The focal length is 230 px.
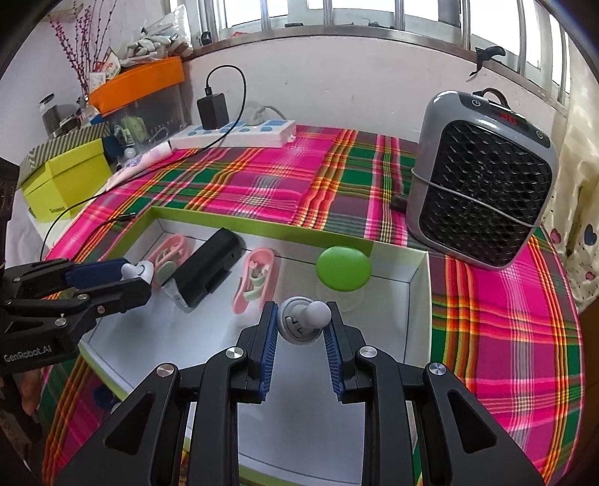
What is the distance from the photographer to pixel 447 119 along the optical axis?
10.5cm

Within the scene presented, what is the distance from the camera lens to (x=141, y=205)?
0.843 feet

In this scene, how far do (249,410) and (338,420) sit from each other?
0.167 feet

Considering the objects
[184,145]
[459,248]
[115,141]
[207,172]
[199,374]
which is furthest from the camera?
[115,141]

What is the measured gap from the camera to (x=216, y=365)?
0.224 ft

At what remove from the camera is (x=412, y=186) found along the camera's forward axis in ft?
0.53

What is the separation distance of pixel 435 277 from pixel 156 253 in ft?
0.76

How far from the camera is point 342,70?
0.35 metres

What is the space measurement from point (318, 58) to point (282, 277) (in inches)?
17.44

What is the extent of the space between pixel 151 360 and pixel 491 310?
259 millimetres

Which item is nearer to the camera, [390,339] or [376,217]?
[390,339]

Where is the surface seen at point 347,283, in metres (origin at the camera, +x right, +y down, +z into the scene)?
(0.028, 0.018, 0.127)

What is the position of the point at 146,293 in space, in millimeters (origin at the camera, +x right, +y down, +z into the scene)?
(-97, 28, 123)

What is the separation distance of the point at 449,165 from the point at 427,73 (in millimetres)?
353

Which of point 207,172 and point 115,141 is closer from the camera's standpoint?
point 207,172

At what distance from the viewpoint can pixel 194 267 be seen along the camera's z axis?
146 millimetres

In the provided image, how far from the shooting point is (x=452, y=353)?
0.12m

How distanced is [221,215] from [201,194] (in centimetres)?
11.3

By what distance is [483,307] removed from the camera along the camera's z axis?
13.3 cm

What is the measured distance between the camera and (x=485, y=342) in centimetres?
11.6

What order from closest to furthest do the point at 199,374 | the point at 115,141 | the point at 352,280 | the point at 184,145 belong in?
1. the point at 199,374
2. the point at 352,280
3. the point at 184,145
4. the point at 115,141

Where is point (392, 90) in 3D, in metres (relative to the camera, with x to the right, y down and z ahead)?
(0.184, -0.312, 0.342)
